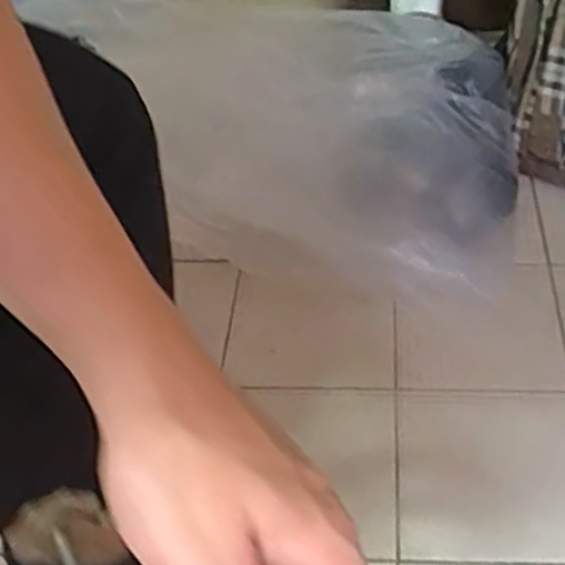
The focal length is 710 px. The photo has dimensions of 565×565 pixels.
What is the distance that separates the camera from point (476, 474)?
70.0 cm

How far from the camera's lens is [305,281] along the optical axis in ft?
2.711

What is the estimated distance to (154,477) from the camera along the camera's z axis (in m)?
0.209

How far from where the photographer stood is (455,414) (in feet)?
2.450

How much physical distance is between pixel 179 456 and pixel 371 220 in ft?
2.043

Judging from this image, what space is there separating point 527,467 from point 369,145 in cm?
44.4

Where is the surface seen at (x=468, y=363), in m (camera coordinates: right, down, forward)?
(0.208, 0.091, 0.775)

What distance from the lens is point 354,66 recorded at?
2.924 feet

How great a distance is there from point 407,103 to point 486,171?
12.5 centimetres

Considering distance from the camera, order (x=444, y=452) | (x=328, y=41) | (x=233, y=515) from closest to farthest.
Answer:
(x=233, y=515) → (x=444, y=452) → (x=328, y=41)

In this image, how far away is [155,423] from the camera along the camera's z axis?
0.214m

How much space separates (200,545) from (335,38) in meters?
0.807

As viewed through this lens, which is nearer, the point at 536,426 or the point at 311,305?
the point at 536,426

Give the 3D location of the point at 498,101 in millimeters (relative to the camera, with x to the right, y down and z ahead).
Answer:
(277, -230, 904)

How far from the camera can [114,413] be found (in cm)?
22.0

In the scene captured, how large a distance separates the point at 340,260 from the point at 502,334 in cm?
20.5

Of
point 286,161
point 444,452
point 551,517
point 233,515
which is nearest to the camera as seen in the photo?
point 233,515

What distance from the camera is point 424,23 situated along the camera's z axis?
0.961m

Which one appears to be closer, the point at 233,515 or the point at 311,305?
the point at 233,515

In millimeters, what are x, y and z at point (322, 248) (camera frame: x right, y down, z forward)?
(47, -38, 814)

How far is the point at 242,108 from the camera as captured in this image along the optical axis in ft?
2.676
